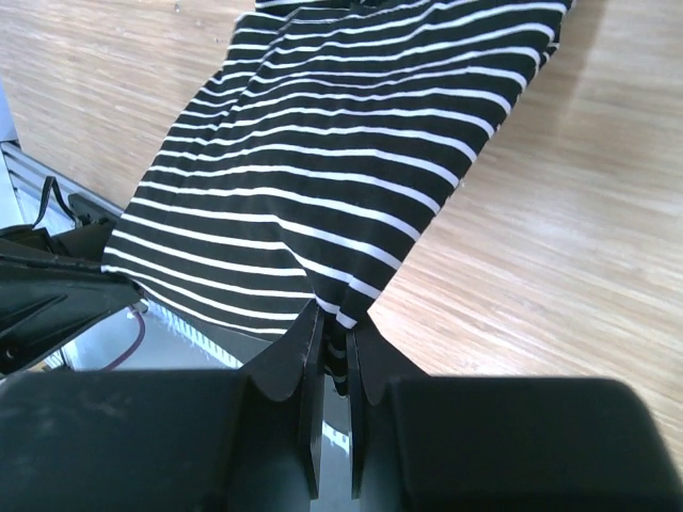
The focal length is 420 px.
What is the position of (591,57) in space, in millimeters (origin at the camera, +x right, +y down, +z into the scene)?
(107, -85, 178)

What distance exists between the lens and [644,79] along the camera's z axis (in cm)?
17.1

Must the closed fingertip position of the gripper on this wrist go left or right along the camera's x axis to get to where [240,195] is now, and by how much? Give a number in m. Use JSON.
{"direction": "left", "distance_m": 0.042}

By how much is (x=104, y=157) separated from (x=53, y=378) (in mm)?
503

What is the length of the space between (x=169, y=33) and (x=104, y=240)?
250 millimetres

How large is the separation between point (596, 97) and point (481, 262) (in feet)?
0.333

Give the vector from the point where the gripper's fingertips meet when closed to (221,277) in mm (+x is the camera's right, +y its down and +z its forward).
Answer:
(-51, -8, 36)

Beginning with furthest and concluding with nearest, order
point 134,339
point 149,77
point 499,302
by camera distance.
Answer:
point 134,339 > point 149,77 > point 499,302

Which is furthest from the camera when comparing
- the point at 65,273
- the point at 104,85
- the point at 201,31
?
the point at 104,85

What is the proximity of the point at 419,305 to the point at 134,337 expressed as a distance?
0.481 metres

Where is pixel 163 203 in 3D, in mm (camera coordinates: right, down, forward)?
(-90, -26, 209)

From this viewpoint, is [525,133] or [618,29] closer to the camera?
[618,29]

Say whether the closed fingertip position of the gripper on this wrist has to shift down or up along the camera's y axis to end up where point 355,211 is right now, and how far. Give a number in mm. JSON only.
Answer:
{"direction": "up", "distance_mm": 33}

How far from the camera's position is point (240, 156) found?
190mm

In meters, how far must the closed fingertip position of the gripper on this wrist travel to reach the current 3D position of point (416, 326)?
0.156

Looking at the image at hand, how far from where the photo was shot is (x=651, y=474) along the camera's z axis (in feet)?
0.098

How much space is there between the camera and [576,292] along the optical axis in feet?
0.720

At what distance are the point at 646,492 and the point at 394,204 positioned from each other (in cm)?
11.5

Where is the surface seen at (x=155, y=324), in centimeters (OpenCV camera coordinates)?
(-24.3, 8.9, 53.7)

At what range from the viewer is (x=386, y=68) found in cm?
18.7

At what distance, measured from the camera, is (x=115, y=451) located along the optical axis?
0.101 ft

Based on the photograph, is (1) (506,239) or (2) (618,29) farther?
(1) (506,239)

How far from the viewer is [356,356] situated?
0.303 feet

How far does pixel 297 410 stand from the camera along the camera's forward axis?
67mm

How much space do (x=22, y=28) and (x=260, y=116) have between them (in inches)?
17.44

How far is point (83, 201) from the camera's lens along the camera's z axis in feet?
1.694
